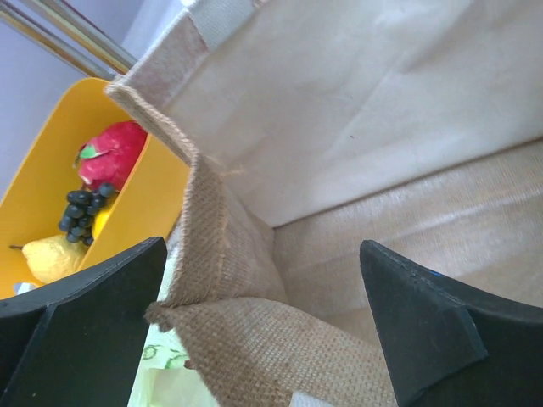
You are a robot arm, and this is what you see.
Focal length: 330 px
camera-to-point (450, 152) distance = 30.0 centimetres
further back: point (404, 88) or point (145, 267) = point (404, 88)
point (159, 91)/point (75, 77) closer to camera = point (159, 91)
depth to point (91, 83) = 44.1 centimetres
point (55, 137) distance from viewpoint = 47.0 centimetres
